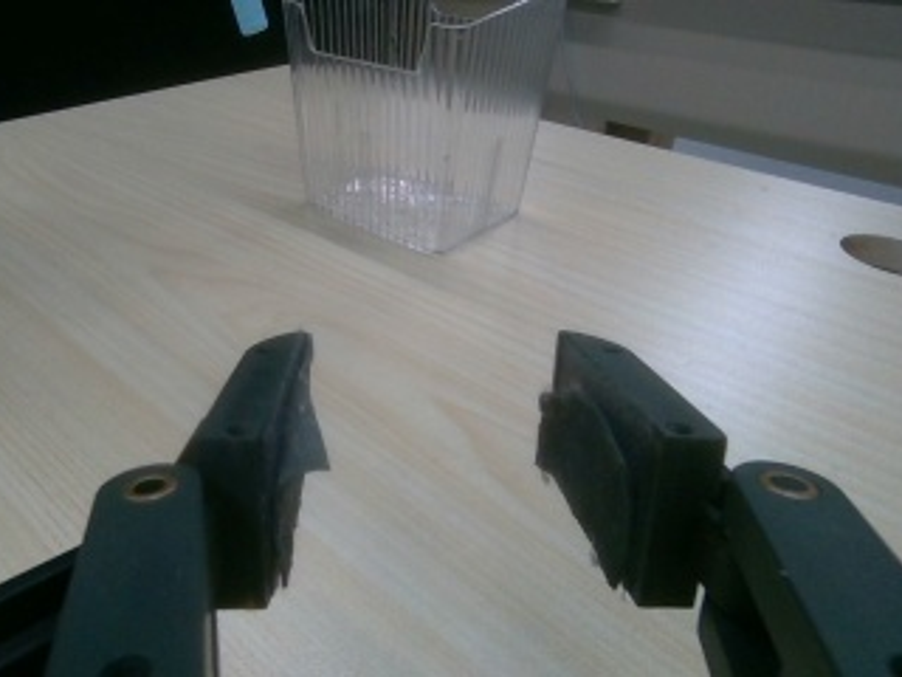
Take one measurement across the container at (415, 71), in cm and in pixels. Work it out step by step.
Real size ~ 12.2 cm
Edge pixels: (300, 125), (536, 125)
Size in the image = 536 - 300 = 236 px
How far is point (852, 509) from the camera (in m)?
0.062
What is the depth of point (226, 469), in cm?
7.0
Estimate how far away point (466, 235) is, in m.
0.313
